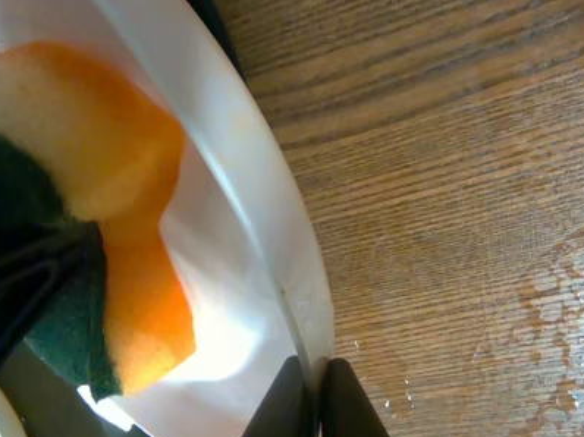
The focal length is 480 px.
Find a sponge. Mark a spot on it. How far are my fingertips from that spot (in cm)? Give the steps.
Where the fingertips would meet: at (316, 378), depth ≈ 9.5 cm
Sponge: at (55, 145), depth ≈ 9.6 cm
Ahead = object depth - fingertip depth = 9.6 - 9.5 = 0.1 cm
Right of the fingertips ≈ -5.3 cm
Down from the fingertips ≈ -4.7 cm
Distance = √(ahead² + right² + down²) = √(0.1² + (-5.3)² + (-4.7)²) = 7.1 cm
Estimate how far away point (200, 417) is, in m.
0.16
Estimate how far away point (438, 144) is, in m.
0.16
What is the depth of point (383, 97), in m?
0.16
